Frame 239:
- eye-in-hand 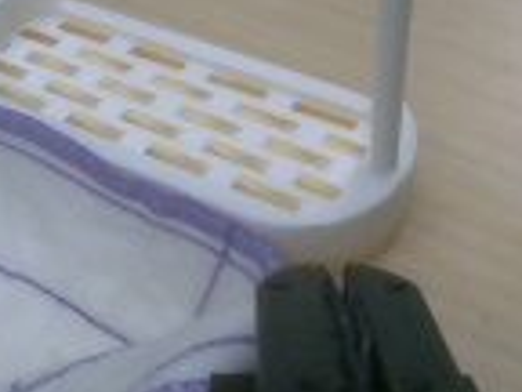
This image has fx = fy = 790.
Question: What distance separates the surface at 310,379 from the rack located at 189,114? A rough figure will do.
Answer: About 7 inches.

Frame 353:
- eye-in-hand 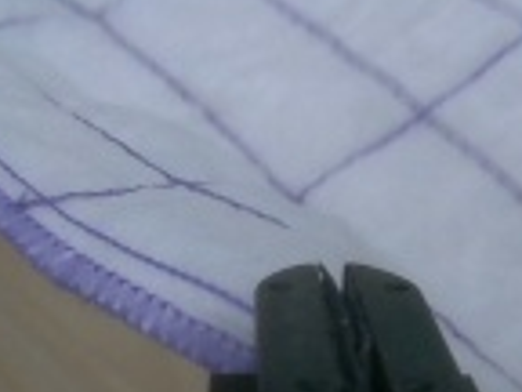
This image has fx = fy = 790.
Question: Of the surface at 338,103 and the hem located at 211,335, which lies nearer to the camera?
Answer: I'd say the hem located at 211,335.

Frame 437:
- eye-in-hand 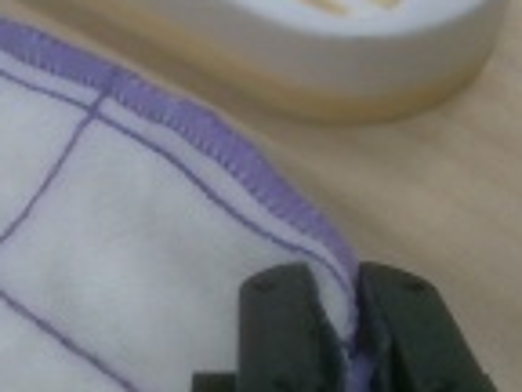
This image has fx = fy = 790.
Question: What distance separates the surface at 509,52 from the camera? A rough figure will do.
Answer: Maybe 7 inches.

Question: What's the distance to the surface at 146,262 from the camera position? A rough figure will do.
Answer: Depth: 5 inches.

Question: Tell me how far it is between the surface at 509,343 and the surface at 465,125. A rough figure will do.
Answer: Estimated: 2 inches.

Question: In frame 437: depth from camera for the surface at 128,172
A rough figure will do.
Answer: I'd say 6 inches.

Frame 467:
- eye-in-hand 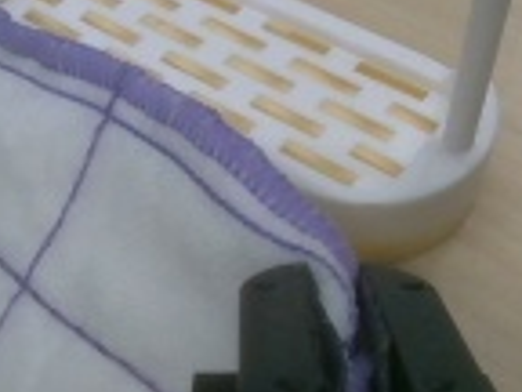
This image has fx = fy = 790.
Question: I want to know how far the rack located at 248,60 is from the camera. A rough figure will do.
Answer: I'd estimate 9 inches.

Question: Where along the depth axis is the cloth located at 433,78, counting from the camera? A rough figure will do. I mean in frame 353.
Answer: I'd estimate 9 inches.

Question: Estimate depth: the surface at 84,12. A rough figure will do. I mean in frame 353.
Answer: Roughly 10 inches from the viewpoint.

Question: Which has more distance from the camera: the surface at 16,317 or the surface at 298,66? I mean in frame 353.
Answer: Farther: the surface at 298,66

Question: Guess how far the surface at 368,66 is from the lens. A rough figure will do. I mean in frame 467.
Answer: About 9 inches.

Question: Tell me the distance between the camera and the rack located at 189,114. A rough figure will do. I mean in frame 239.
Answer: Approximately 10 inches.

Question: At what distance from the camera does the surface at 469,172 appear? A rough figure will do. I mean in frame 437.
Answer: Roughly 6 inches.

